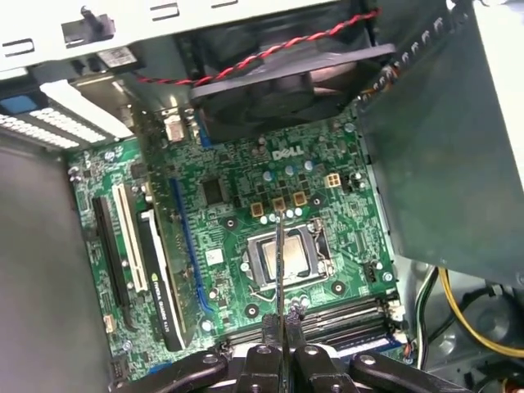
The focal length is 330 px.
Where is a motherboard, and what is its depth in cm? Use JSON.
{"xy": [181, 210], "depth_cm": 26.1}
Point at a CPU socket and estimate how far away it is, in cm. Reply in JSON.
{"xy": [306, 258], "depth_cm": 26.9}
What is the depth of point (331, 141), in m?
0.280
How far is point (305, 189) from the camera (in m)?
0.277
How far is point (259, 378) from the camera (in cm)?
8.7
